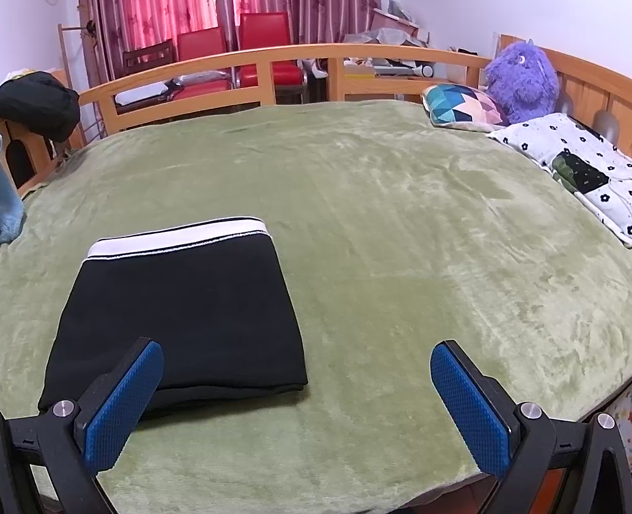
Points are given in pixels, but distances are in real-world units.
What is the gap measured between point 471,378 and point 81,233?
0.736 m

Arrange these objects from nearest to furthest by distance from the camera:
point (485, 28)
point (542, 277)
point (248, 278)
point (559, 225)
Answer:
point (248, 278) → point (542, 277) → point (559, 225) → point (485, 28)

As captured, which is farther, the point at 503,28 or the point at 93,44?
the point at 93,44

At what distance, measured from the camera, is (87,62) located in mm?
1709

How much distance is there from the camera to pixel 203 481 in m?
0.229

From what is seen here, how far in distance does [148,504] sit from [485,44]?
80.35 inches

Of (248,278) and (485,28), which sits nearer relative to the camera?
(248,278)

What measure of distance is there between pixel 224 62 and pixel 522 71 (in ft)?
3.736

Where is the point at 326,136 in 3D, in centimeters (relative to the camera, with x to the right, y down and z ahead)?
(3.4, -34.7, 86.4)

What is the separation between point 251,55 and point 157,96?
1.000 metres

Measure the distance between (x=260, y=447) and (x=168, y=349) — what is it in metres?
0.137

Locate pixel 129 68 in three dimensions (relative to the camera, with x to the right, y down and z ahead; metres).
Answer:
(-1.389, -1.433, 1.771)

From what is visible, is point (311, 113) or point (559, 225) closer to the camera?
point (559, 225)

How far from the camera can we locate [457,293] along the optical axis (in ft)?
1.324

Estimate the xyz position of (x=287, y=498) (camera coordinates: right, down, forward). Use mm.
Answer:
(-22, 219, 224)

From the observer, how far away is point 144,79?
2.998 ft

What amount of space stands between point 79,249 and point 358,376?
1.880 ft

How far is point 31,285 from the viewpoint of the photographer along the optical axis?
0.427 meters

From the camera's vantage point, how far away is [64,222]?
592 millimetres

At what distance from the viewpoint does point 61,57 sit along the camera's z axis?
1.291m

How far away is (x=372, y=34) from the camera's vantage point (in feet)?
5.703

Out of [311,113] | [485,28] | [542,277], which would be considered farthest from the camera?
[485,28]

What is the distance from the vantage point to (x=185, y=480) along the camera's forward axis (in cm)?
22.7
